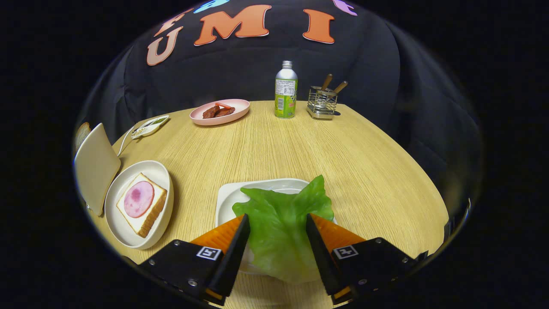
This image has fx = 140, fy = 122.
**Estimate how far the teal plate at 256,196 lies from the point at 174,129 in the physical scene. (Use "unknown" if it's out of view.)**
unknown

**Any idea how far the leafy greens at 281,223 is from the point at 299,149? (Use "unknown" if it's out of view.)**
7.1 inches

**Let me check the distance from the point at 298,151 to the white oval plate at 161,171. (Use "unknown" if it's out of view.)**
10.2 inches

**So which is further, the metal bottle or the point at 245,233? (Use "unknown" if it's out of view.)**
The metal bottle

